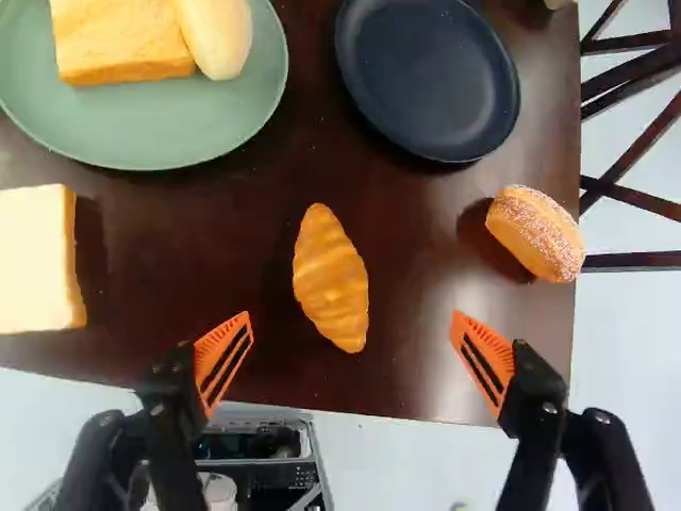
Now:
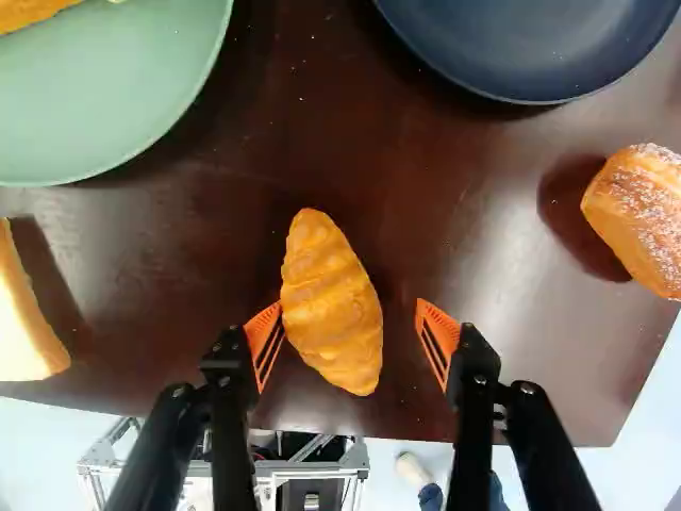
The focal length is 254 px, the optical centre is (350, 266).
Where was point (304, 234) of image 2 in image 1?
[316, 215]
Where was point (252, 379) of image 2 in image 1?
on the gripper
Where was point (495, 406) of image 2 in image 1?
on the gripper
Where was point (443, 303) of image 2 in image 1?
[408, 287]
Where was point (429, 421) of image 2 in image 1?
[408, 398]
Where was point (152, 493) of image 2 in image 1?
on the gripper
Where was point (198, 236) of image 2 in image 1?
[233, 224]
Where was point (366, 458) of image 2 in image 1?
out of view
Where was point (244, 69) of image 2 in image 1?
[281, 131]
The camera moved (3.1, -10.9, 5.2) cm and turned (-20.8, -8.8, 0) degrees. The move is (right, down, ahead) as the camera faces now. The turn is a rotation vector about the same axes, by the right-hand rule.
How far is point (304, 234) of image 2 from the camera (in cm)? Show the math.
Same point in image 1: (316, 215)
Lens distortion: small
With the camera's turn undone = (316, 215) rotated by (20.8, 8.8, 0) degrees = (353, 107)
Parallax in y = 107 − 234 = -127 px
Pixels from centre = 107 − 266 = -159 px
Depth = (focal length × move down − pixels from centre × move ahead) ÷ parallax = (254 × (-10.9) − (-159) × 5.2) ÷ (-127) = (-2768.6 − (-826.8)) ÷ (-127) = -1941.8 ÷ (-127) = 15.3 cm
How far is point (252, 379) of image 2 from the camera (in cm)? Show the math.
Same point in image 1: it moves with the camera, so can't triangulate
Depth by eye ≈ 13.0 cm
